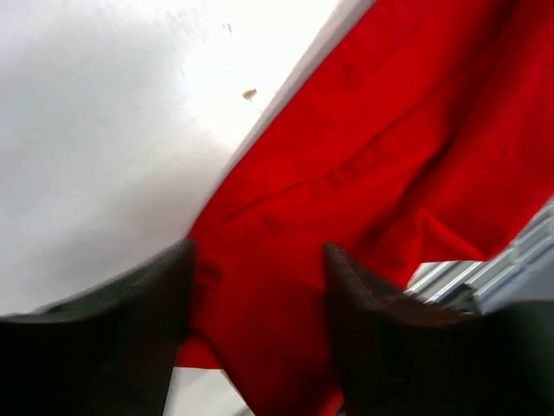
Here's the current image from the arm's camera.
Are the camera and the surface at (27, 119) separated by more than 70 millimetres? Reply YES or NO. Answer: YES
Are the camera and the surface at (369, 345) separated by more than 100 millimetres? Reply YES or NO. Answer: NO
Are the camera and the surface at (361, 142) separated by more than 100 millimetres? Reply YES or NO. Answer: YES
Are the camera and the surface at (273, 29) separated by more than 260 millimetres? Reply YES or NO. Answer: NO
